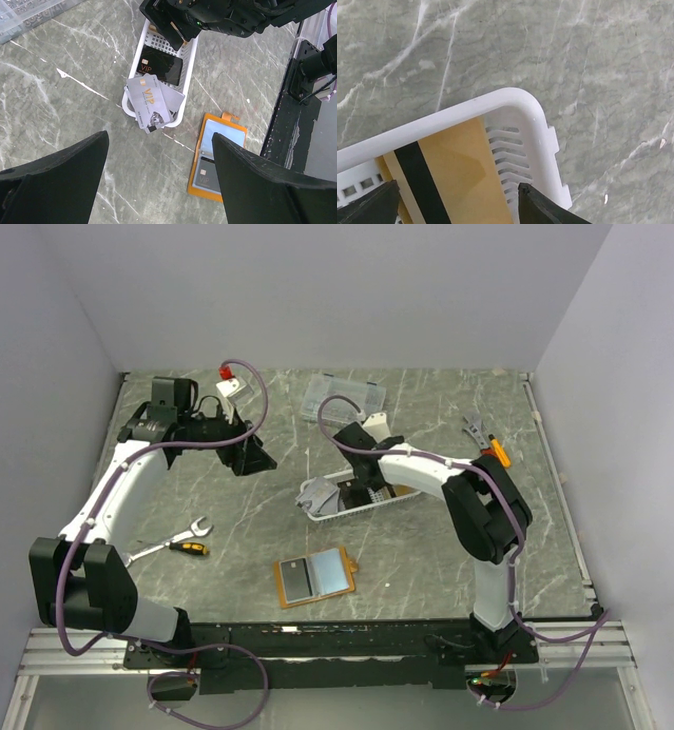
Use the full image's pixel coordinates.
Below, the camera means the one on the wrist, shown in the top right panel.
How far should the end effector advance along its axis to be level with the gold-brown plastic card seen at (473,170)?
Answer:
20 mm
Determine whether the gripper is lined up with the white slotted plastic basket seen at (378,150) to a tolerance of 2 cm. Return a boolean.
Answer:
false
